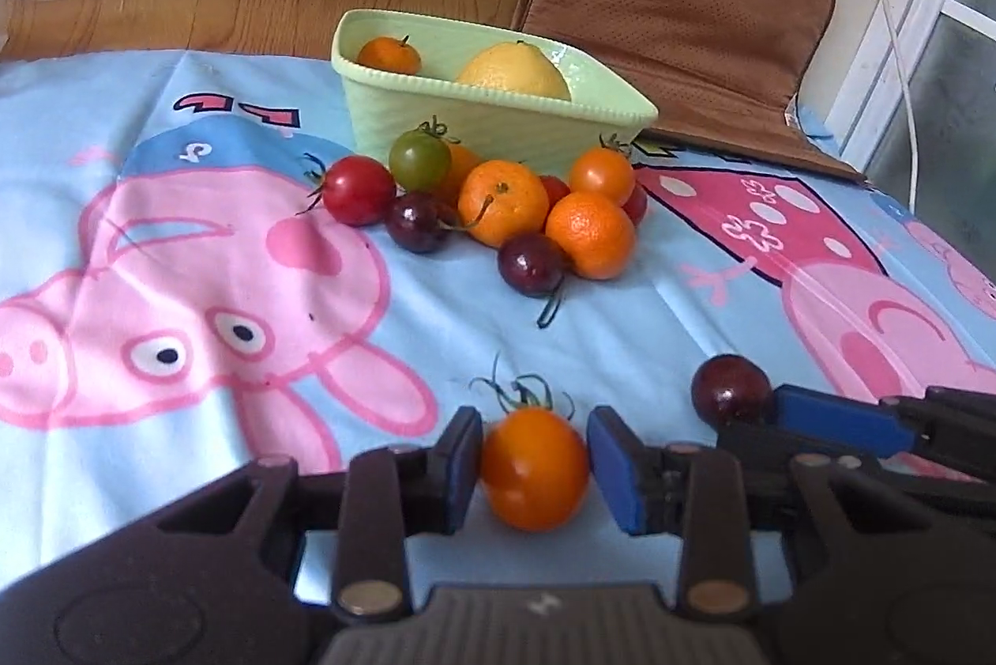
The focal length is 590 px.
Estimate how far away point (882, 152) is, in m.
0.667
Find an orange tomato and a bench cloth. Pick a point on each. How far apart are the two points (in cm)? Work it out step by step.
Orange tomato: pixel (534, 478), depth ≈ 13.4 cm
Bench cloth: pixel (609, 326), depth ≈ 22.7 cm
Difference across the image ≈ 4.0 cm
Depth difference = 22.7 - 13.4 = 9.3 cm
Total distance = √(difference across the image² + depth difference²) = √(4.0² + 9.3²) = 10.1 cm
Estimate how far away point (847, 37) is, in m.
0.649
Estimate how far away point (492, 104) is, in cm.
25.4
